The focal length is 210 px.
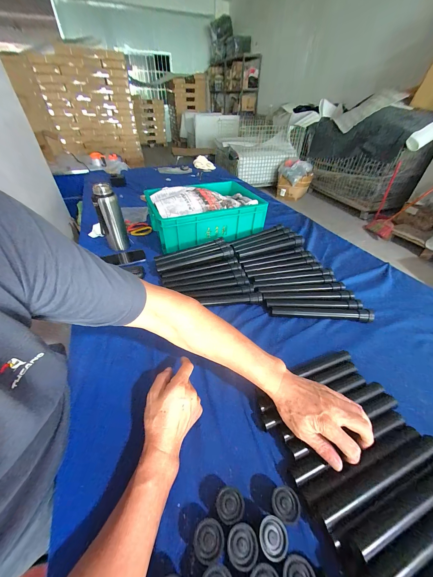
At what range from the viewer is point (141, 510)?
0.834 feet

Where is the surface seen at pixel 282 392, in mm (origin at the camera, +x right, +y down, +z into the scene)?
(106, 167, 342)

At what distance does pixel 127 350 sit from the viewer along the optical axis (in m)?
0.48

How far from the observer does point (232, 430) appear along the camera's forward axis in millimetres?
365

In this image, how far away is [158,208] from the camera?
2.326 feet

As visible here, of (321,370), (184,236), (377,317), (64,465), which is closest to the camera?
(64,465)

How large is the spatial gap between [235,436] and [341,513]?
0.16 meters

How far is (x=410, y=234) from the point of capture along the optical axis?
2149 mm

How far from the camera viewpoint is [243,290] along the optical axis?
1.969 feet

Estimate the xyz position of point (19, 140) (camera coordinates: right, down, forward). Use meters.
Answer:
(-1.011, -0.760, 1.097)

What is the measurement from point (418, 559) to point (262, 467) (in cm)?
18.1

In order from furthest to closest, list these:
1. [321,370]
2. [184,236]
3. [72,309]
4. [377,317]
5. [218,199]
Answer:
[218,199], [184,236], [377,317], [321,370], [72,309]

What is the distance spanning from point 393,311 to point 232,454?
21.78 inches

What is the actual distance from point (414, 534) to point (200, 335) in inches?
13.87

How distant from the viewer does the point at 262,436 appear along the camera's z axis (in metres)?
0.36

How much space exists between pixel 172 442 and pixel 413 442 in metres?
0.37

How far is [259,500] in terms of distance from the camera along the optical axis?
0.30 meters

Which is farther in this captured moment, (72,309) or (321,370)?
(321,370)

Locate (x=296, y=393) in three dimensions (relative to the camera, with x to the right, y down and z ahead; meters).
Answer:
(0.126, 0.165, 0.337)

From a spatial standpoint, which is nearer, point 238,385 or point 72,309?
point 72,309

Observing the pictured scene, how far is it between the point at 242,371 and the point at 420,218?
2728mm

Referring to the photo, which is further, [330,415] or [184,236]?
[184,236]

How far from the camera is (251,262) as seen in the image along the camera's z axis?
71.4 centimetres
